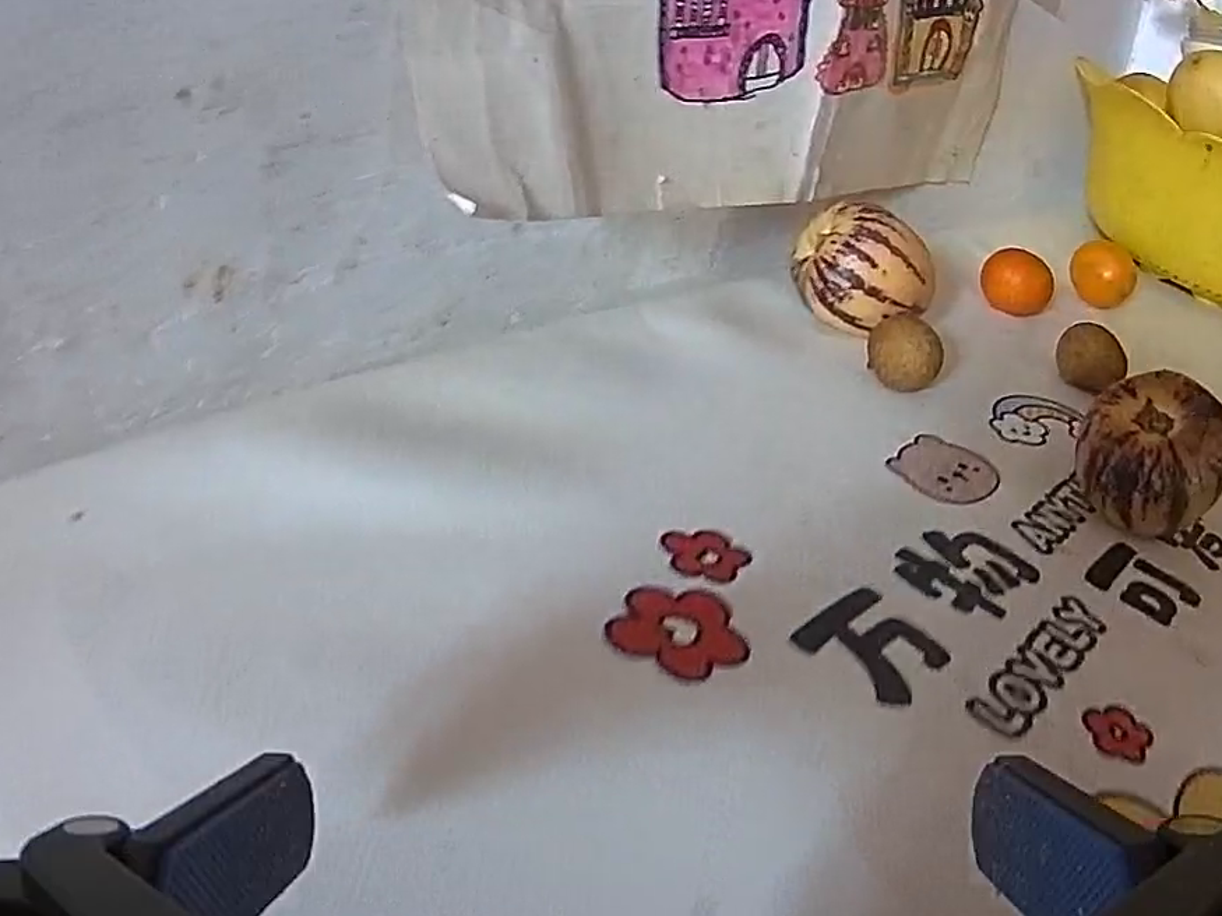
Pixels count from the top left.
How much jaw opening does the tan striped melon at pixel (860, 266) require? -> Approximately 4.9 centimeters.
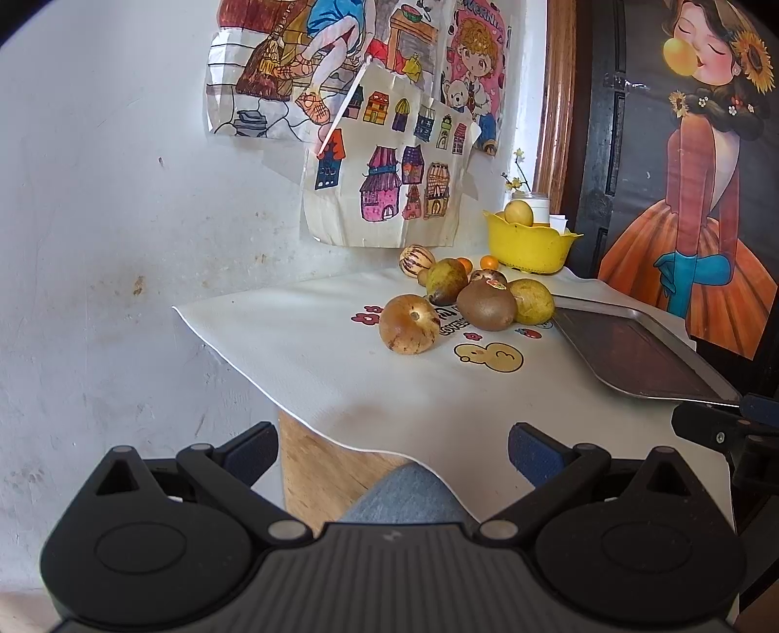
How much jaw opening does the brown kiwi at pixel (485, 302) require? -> Approximately 6.0 centimeters.
